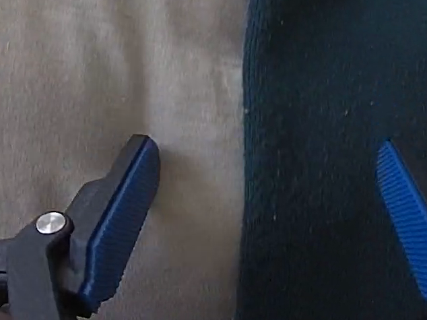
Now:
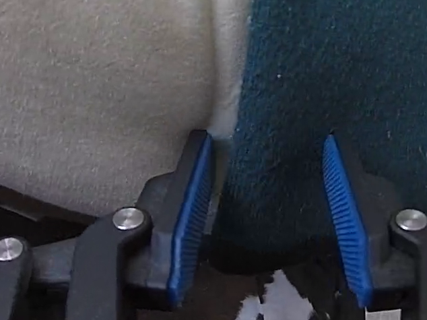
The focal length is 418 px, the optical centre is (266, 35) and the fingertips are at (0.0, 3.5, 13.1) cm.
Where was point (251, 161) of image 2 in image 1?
[257, 295]
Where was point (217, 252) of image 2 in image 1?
out of view
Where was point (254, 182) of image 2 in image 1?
[264, 310]
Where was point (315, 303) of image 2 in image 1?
out of view
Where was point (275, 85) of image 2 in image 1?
[272, 226]
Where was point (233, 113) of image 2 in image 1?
[235, 257]
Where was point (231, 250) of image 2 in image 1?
out of view
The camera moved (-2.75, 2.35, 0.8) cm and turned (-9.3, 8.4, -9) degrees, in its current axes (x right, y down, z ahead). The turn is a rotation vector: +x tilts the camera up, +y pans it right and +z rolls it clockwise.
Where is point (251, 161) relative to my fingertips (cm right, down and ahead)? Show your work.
In image 1: (257, 295)
Lens distortion: too large to triangulate
Estimated depth: about 11.5 cm
Right of the camera = (x - centre x) * depth / focal length = (251 - 266) * 11.5 / 418 = -0.4 cm
Down from the camera = (y - centre y) * depth / focal length = (161 - 35) * 11.5 / 418 = 3.5 cm
From the fingertips = (right, down, depth) - fingertips = (-0.4, 3.5, 11.5) - (0.0, 3.5, 13.1) = (-0.4, 0.0, -1.6) cm
Between the fingers? yes
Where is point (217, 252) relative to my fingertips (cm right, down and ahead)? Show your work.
In image 1: out of view, so can't triangulate
Estimated depth: about 11.3 cm
Right of the camera: about -1.5 cm
Down from the camera: about 6.6 cm
From the fingertips = (right, down, depth) - fingertips = (-1.5, 6.6, 11.3) - (0.0, 3.5, 13.1) = (-1.5, 3.1, -1.8) cm
Between the fingers? no
